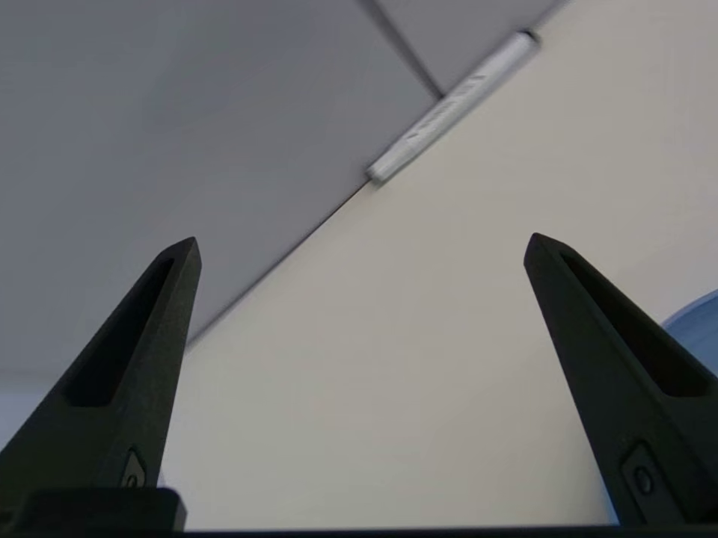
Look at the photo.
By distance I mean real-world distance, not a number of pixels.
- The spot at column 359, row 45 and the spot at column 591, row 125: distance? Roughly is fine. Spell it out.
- sixteen centimetres
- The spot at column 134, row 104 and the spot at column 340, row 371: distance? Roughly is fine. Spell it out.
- twenty-four centimetres
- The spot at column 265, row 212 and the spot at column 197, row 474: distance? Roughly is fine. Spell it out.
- twenty-five centimetres
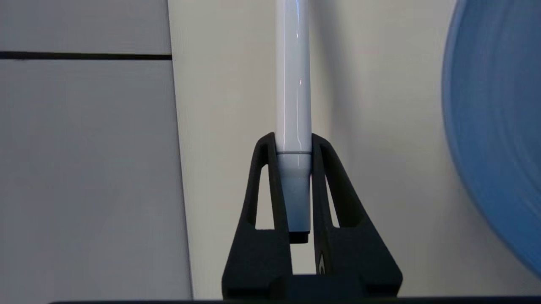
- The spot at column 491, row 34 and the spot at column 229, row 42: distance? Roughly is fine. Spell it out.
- seventeen centimetres
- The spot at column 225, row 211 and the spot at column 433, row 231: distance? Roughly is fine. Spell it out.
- nineteen centimetres
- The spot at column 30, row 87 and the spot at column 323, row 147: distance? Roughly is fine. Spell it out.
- twenty-two centimetres
